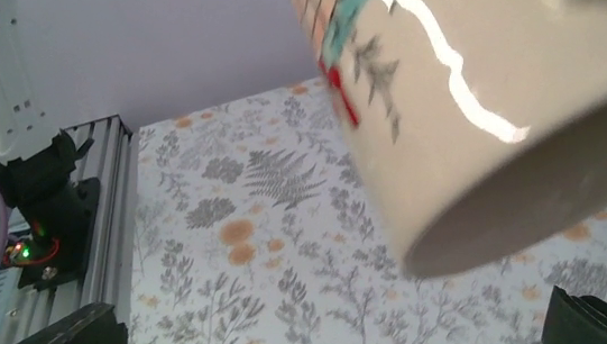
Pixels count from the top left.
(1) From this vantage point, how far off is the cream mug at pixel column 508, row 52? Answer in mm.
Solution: 79 mm.
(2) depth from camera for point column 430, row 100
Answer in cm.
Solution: 9 cm.
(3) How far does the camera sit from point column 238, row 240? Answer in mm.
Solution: 558 mm.
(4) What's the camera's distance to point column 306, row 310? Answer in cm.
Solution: 46 cm.
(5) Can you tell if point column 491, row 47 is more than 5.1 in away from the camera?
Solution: No.
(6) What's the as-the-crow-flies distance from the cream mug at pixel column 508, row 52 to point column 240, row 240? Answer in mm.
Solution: 498 mm.
